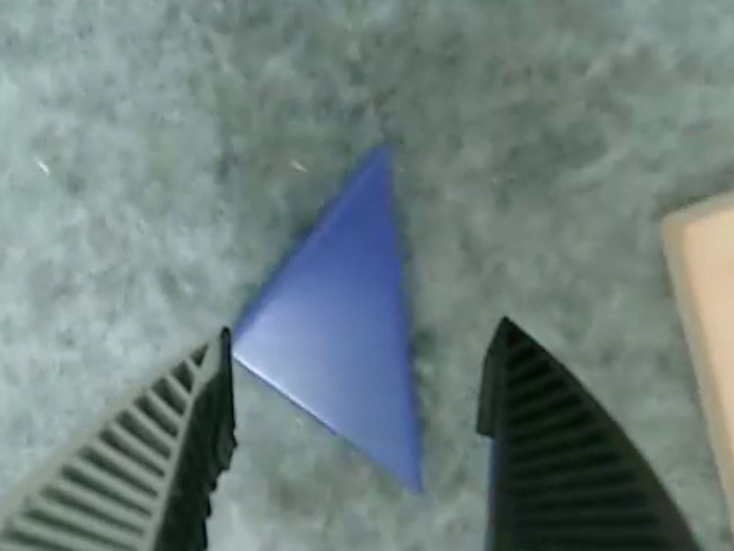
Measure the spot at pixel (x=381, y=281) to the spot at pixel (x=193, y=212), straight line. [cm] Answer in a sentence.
The spot at pixel (x=193, y=212) lies at a distance from the spot at pixel (x=381, y=281) of about 3.8 centimetres.
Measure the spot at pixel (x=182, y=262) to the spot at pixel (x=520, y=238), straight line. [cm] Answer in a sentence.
The spot at pixel (x=520, y=238) lies at a distance from the spot at pixel (x=182, y=262) of about 6.5 centimetres.
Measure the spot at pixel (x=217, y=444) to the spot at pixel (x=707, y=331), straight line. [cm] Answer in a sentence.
The spot at pixel (x=707, y=331) lies at a distance from the spot at pixel (x=217, y=444) of about 9.3 centimetres.
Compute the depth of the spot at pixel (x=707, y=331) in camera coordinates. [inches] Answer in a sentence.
The distance from the camera to the spot at pixel (x=707, y=331) is 5.9 inches.
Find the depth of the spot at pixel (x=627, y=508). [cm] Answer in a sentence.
Along the camera's viewing axis, the spot at pixel (x=627, y=508) is 9.2 centimetres out.
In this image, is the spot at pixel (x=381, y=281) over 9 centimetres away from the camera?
Yep
